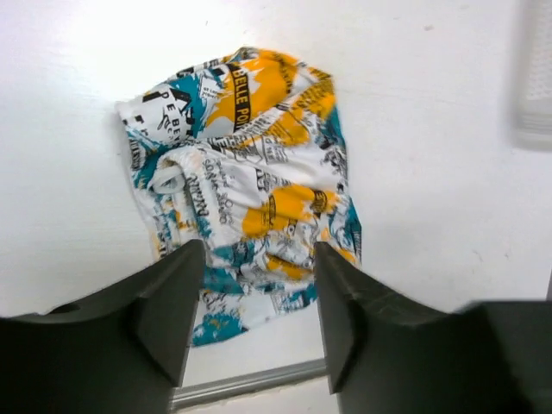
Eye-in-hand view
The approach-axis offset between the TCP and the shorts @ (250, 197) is 15.6 centimeters.
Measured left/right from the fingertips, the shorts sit 1.8 centimeters to the left.
